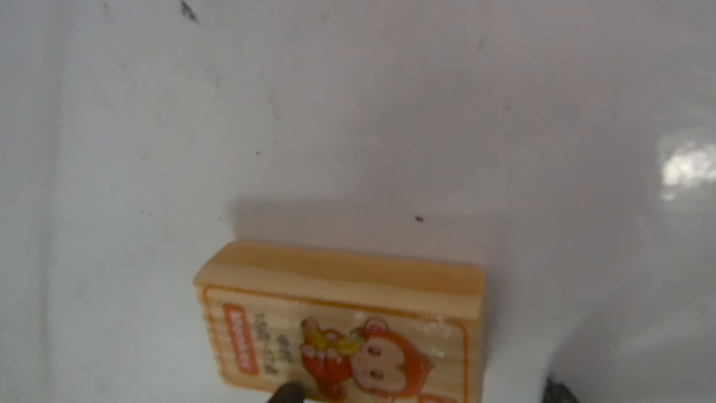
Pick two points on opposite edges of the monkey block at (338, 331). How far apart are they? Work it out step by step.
Physical size ≈ 3.0 cm
Edges: (330, 402), (347, 253)
Size in the image = √((347 - 330)² + (402 - 253)²) = 150 px
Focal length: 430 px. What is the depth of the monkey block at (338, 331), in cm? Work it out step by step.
Distance from the camera = focal length · physical size / size in the image = 430 · 3.0 / 150 = 8.6 cm
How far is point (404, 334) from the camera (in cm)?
8.1
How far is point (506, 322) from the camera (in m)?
0.09
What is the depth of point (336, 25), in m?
0.08
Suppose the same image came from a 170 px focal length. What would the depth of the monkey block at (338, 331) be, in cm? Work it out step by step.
Distance from the camera = focal length · physical size / size in the image = 170 · 3.0 / 150 = 3.4 cm
